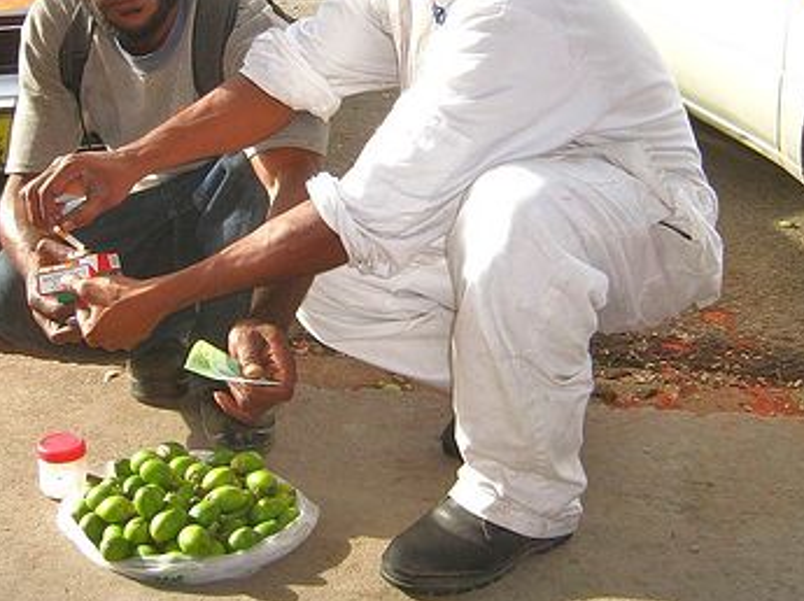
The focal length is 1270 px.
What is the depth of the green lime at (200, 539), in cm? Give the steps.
Opposite edges: (177, 543), (221, 543)
Real size: about 7.8 cm
Size in pixels = 221 - 177 = 44 px
Depth = focal length * real size / size in pixels = 1270 * 7.8 / 44 = 225.1 cm
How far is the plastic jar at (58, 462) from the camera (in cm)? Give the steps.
Opposite edges: (61, 432), (61, 501)
Real size: about 13.6 cm
Size in pixels = 501 - 432 = 69 px
Depth = focal length * real size / size in pixels = 1270 * 13.6 / 69 = 250.3 cm
